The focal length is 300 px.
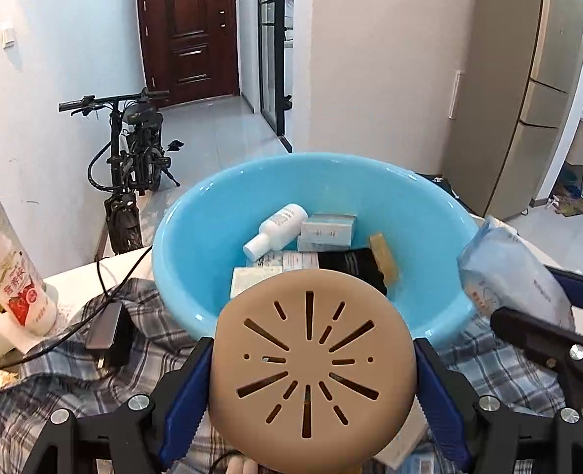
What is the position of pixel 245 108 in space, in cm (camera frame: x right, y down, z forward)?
(-53.2, -146.1, 320.8)

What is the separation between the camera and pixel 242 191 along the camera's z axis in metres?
0.359

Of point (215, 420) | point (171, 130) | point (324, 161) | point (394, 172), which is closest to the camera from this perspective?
point (215, 420)

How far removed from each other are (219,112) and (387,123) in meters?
2.252

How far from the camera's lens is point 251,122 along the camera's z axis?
9.373 feet

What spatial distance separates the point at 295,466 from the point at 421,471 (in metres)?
0.181

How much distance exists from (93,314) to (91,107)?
3.246 feet

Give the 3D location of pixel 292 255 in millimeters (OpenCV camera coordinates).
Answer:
(1, 23, 363)

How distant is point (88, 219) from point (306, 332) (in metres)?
1.675

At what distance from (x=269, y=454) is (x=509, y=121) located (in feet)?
5.686

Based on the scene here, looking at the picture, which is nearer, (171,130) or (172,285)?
(172,285)

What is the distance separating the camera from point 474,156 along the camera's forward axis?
1.515 m

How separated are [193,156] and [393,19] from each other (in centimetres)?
178.5

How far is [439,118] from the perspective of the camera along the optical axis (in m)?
1.598

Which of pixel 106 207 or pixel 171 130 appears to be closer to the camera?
pixel 106 207

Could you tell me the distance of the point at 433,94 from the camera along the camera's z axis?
1481 millimetres

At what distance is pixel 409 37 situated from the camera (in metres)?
1.229

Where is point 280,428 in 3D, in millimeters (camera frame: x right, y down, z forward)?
(-4, 60, 82)

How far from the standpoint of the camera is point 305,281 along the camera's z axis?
11.6 cm

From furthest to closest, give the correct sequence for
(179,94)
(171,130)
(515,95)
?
(179,94) > (171,130) > (515,95)

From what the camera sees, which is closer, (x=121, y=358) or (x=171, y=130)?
(x=121, y=358)

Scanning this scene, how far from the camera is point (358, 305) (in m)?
0.108

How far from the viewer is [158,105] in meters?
3.419
